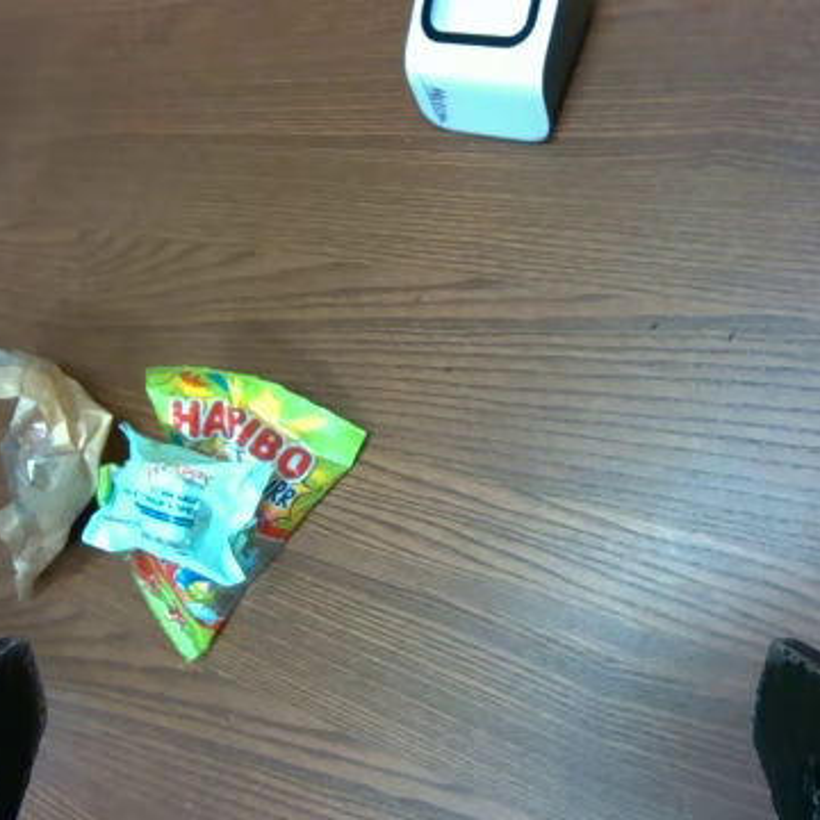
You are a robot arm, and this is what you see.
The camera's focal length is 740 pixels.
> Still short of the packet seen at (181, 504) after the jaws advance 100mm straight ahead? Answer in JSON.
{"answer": true}
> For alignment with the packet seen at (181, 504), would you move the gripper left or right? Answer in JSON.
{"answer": "left"}
